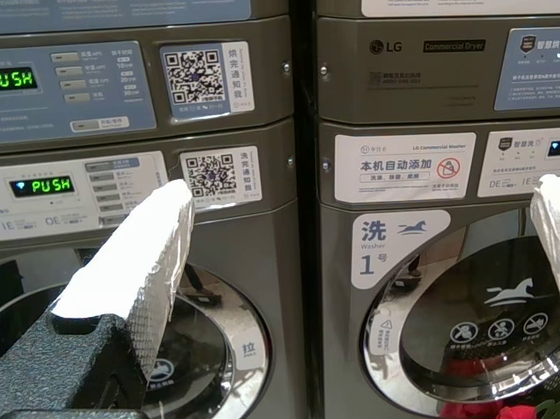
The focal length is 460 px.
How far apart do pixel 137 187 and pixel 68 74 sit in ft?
0.510

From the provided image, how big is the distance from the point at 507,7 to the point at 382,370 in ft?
2.129

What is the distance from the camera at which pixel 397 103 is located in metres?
0.570

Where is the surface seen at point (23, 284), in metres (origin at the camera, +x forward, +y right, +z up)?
(0.689, -0.363, -0.107)

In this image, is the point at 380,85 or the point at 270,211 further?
the point at 270,211

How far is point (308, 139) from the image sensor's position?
675mm

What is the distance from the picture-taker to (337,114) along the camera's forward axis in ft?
1.939

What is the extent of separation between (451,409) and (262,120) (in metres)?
0.742

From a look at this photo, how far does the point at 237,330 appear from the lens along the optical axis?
0.796 meters

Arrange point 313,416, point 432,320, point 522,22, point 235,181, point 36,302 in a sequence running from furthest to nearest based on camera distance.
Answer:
point 313,416 > point 432,320 > point 36,302 > point 235,181 > point 522,22

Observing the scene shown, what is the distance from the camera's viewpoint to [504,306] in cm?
80.5

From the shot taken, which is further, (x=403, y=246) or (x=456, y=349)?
(x=456, y=349)

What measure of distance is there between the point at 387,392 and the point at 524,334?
0.293 metres

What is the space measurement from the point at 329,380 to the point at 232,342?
0.236 m

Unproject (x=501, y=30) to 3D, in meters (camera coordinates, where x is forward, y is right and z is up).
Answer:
(0.517, 0.262, 0.213)

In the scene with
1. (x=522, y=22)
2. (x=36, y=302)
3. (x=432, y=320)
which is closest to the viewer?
(x=522, y=22)

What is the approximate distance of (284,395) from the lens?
3.009ft

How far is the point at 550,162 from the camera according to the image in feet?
2.037

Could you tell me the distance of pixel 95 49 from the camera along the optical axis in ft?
1.695

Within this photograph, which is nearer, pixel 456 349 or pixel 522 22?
pixel 522 22

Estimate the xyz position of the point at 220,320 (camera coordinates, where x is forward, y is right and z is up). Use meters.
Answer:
(0.779, -0.097, -0.185)

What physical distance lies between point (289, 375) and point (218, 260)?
1.070 feet

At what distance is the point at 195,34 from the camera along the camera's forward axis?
52.5cm
